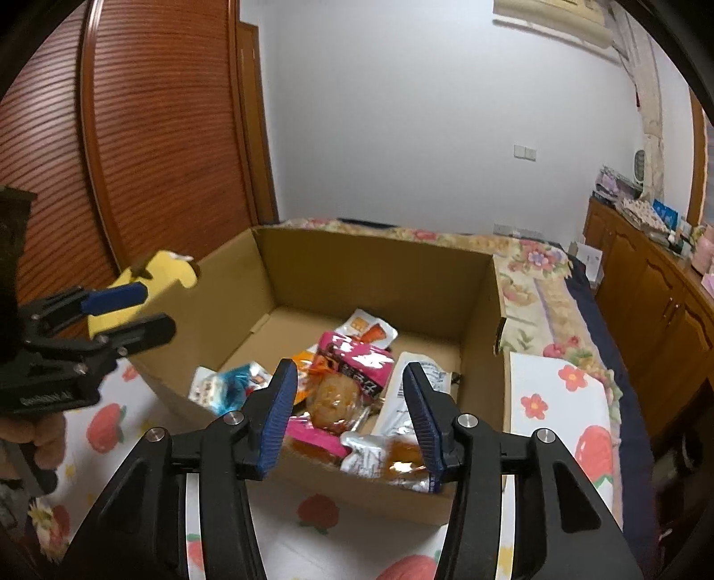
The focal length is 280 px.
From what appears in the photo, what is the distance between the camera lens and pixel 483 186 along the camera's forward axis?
1.666 meters

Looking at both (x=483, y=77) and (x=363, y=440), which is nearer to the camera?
(x=363, y=440)

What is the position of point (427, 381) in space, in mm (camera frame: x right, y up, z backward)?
(30, -33, -100)

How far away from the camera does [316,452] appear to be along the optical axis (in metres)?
0.191

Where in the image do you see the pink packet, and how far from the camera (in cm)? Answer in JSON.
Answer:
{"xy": [357, 361], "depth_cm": 24.5}

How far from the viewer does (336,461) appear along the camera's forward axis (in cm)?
18.6

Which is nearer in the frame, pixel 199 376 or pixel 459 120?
pixel 199 376

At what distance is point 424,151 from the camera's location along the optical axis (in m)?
1.675

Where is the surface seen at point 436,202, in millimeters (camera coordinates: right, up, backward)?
(631, 682, -1863)

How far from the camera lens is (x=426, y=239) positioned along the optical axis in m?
1.177

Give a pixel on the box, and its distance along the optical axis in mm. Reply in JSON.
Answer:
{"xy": [371, 272], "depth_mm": 317}

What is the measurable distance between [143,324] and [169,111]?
96.6 centimetres

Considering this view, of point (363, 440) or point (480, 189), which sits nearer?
point (363, 440)

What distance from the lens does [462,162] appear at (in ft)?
5.323

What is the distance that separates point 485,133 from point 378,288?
70.15 inches

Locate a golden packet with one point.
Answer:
(404, 464)

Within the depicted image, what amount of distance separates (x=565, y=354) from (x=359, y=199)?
1.815 m

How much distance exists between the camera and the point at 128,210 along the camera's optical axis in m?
0.606

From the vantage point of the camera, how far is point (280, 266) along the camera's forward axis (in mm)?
366

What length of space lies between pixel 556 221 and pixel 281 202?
2.278 metres
